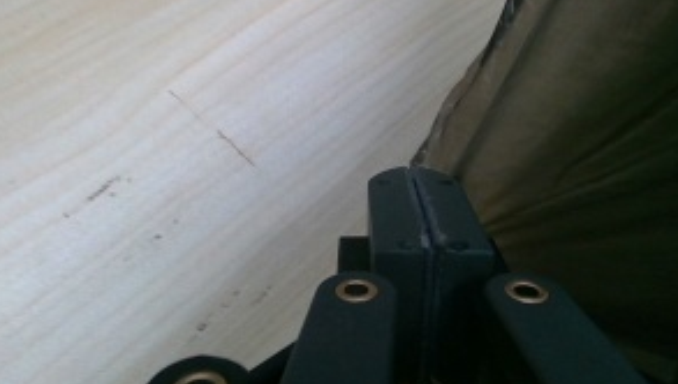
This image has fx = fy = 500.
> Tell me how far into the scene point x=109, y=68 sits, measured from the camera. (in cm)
Point x=109, y=68 sits about 19.5 cm away.
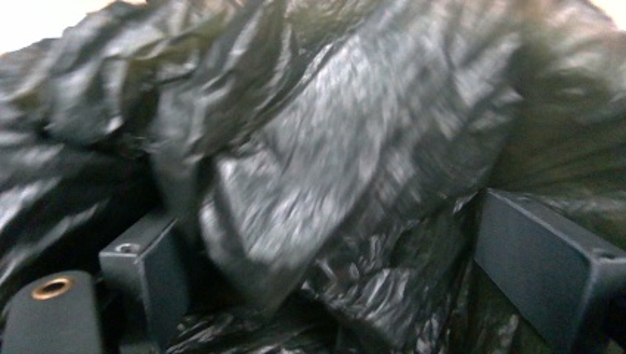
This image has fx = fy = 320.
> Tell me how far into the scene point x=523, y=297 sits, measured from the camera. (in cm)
Point x=523, y=297 sits about 7.9 cm away.
